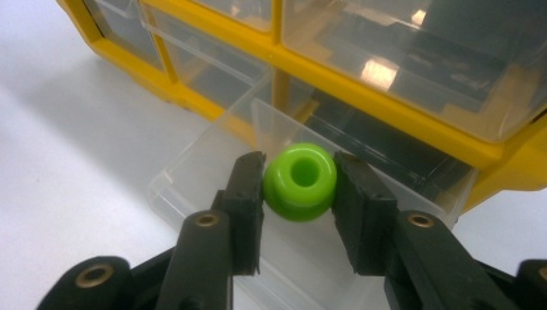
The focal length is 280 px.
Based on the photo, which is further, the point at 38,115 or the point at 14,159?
the point at 38,115

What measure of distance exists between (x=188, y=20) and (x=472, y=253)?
265 mm

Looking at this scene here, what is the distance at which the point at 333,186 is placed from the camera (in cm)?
9.1

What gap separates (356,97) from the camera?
0.140 m

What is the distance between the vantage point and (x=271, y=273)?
0.666 feet

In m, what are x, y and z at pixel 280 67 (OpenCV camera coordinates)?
(0.004, -0.049, 0.159)

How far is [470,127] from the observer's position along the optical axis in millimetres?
117

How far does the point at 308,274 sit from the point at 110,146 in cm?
21.0

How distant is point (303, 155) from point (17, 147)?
0.987ft

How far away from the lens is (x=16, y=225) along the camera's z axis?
0.723 feet

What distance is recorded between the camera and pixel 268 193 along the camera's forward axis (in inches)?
3.59

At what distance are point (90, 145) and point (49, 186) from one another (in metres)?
0.048

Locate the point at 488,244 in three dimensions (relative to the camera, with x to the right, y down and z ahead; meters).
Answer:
(0.167, 0.070, 0.215)

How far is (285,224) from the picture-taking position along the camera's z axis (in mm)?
222

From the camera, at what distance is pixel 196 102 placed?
261 mm

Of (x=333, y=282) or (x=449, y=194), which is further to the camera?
(x=333, y=282)

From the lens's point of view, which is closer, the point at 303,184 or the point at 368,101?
the point at 303,184
